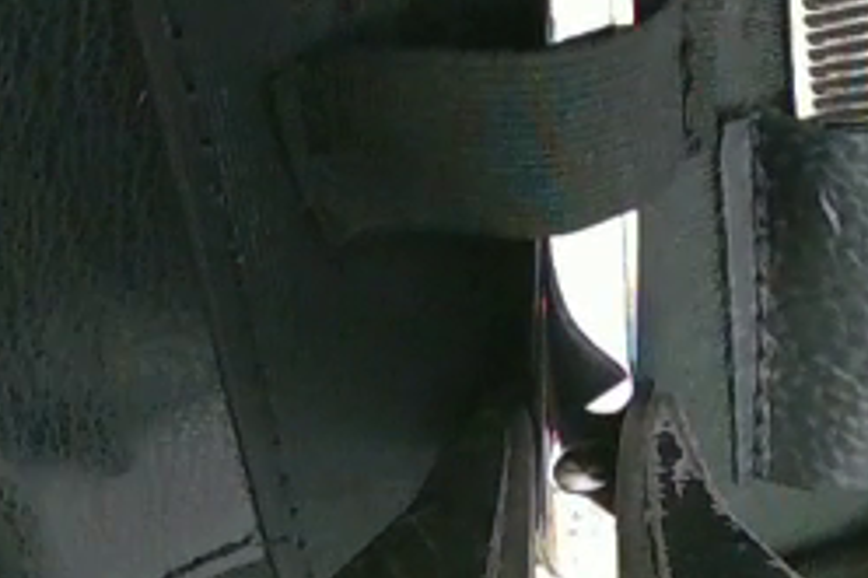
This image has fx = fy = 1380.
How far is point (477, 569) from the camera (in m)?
0.09
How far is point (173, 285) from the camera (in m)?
0.13
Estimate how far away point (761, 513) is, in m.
0.17
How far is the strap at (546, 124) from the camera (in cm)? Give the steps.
Real size ≈ 3.9 cm
Edges: (295, 170), (708, 95)
Size in the image = sqrt((708 - 295)^2 + (170 - 95)^2) = 420 px
Distance = focal length * real size / size in the image = 1380 * 3.9 / 420 = 12.8 cm
